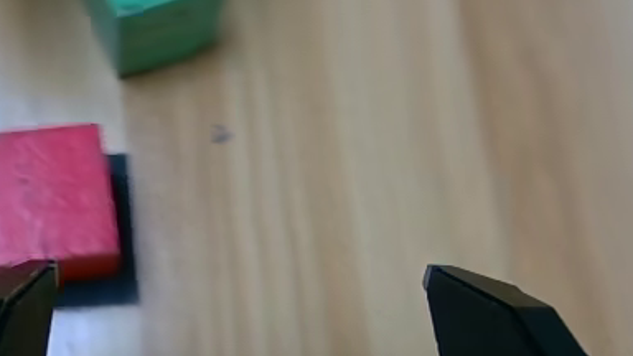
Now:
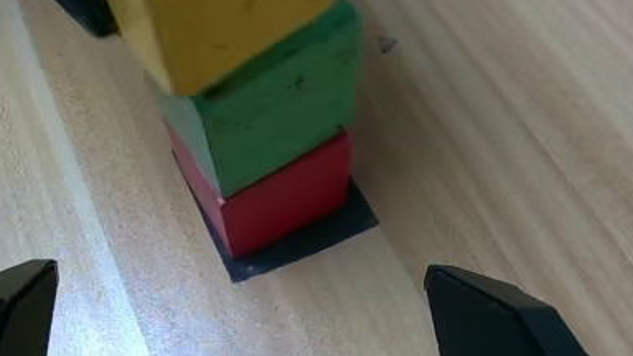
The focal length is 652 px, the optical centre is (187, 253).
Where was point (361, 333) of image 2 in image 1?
out of view
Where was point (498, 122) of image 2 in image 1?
[270, 247]
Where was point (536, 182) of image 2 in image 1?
[273, 312]
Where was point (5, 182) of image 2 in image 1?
out of view
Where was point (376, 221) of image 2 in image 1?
[134, 296]
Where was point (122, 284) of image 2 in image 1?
out of view
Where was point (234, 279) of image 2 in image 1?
out of view
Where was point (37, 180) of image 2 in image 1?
out of view
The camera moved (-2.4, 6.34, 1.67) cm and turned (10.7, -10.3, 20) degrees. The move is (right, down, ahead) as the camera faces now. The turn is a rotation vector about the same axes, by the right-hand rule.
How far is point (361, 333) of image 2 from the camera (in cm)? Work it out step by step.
In image 1: out of view, so can't triangulate
Estimated depth ≈ 18.5 cm
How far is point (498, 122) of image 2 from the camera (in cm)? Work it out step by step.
In image 1: (270, 247)
Lens distortion: small
With the camera's turn undone = (270, 247) rotated by (-10.7, 10.3, -20) degrees = (407, 319)
Parallax in y = 319 − 122 = 197 px
Pixels from centre = 319 − 253 = 66 px
Depth = (focal length × move down − pixels from centre × move ahead) ÷ parallax = (652 × 6.34 − 66 × 1.67) ÷ 197 = (4133.68 − 110.22) ÷ 197 = 4023.46 ÷ 197 = 20.4 cm
